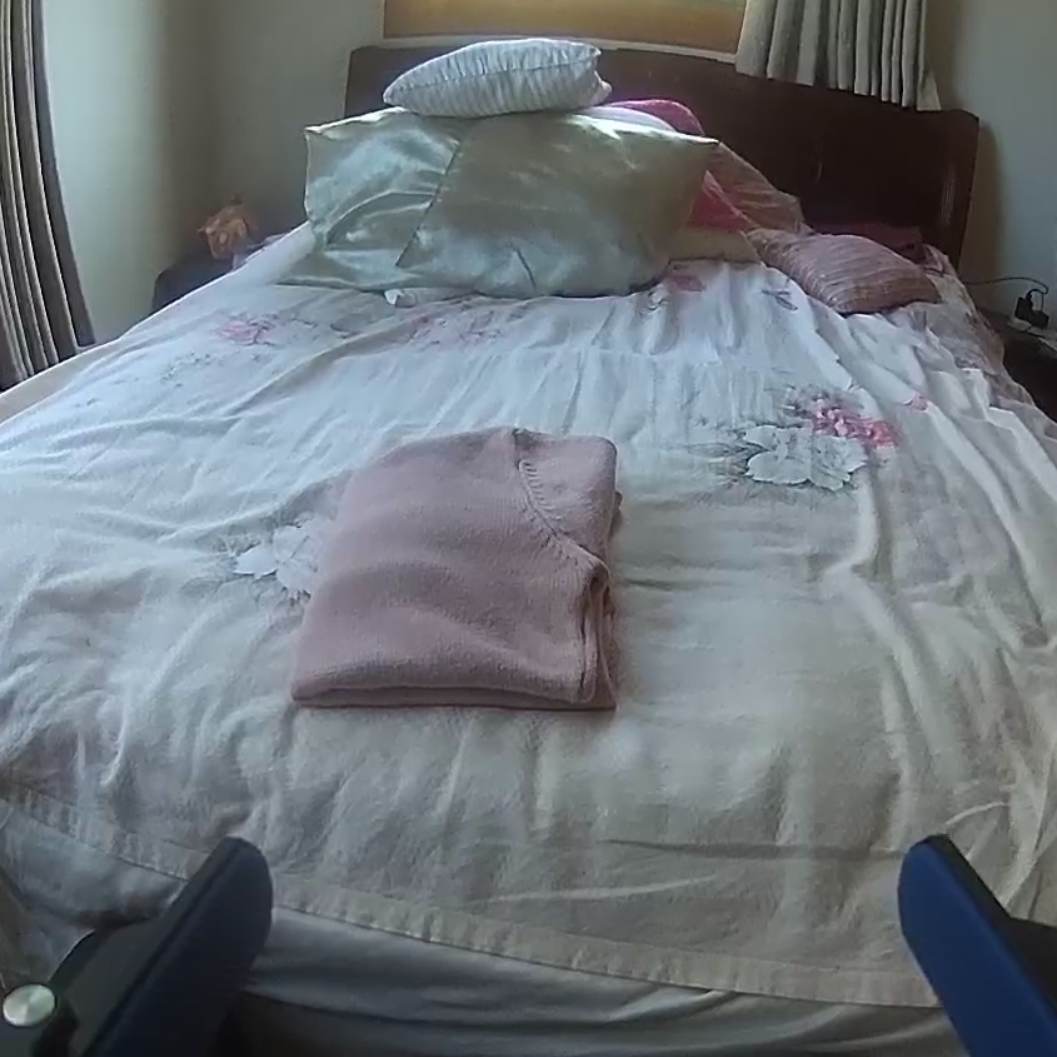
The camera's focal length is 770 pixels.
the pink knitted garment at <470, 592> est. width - 22.9 cm
